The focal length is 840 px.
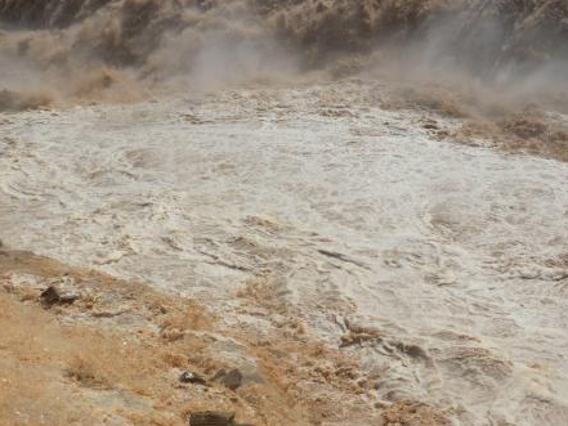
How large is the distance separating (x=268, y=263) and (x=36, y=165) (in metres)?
5.26

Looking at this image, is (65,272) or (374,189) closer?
(65,272)

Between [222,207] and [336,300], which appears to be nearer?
[336,300]

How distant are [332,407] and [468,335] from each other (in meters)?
1.77

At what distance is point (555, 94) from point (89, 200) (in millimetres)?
8405

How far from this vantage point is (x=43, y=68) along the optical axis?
65.1 ft

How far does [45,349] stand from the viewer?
7.39 meters

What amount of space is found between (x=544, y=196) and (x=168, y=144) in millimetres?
6104

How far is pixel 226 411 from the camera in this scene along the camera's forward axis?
22.4 ft

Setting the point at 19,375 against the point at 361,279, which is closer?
the point at 19,375

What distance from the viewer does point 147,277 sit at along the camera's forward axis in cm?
970

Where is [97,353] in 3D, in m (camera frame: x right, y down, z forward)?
(-1.71, 1.28, 7.56)

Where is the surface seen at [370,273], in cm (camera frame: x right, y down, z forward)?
(98, 70, 979)

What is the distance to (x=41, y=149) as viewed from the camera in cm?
1418

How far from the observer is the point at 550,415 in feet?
23.7

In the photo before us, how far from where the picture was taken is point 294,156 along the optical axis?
528 inches

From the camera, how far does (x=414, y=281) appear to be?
9588 millimetres

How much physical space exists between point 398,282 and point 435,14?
992cm

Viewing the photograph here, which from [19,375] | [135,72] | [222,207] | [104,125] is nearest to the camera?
[19,375]

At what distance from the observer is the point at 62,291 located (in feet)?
29.5

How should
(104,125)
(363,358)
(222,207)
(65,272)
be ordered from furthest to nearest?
(104,125) → (222,207) → (65,272) → (363,358)

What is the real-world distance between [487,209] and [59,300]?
5702 millimetres

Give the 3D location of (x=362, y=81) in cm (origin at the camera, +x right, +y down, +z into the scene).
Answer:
(155, -261, 1722)
